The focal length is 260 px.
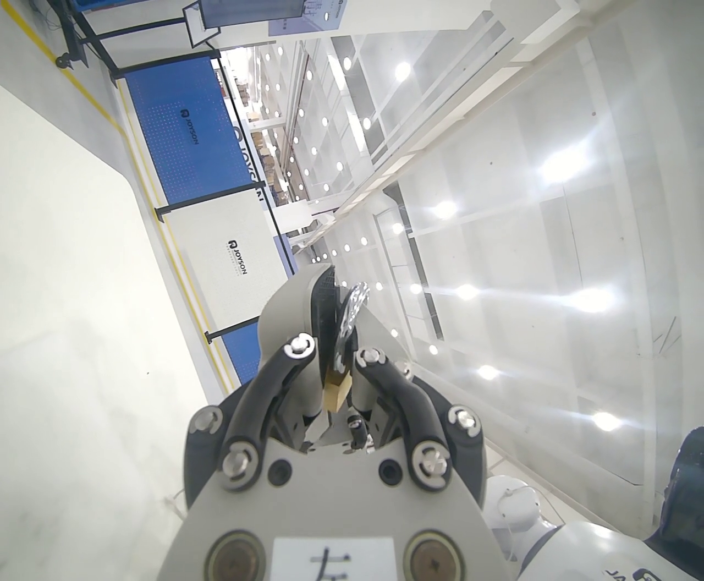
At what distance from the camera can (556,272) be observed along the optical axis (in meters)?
5.380

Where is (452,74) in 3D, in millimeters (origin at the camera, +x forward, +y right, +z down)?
(5249, 2313, -4540)

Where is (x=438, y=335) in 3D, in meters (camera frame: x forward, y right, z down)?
(9.363, 3.461, 1.590)

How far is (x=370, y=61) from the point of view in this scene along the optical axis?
23.015ft

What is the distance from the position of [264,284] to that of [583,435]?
8243 millimetres

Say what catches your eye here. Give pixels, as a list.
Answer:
- key [350,311]

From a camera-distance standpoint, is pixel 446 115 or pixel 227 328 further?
pixel 446 115

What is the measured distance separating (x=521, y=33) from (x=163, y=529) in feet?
16.960

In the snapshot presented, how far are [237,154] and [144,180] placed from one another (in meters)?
0.954

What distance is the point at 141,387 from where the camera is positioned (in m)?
0.324

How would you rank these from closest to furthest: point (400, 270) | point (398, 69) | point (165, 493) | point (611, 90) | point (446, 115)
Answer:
point (165, 493) → point (611, 90) → point (446, 115) → point (398, 69) → point (400, 270)

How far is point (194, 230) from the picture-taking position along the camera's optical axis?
2.773m

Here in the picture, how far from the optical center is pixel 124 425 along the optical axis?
0.884 feet

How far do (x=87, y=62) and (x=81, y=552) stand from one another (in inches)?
118.41

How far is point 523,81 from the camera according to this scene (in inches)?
173.13

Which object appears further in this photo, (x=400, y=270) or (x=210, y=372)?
(x=400, y=270)

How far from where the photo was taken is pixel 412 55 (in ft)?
19.309

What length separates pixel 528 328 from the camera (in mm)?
6397
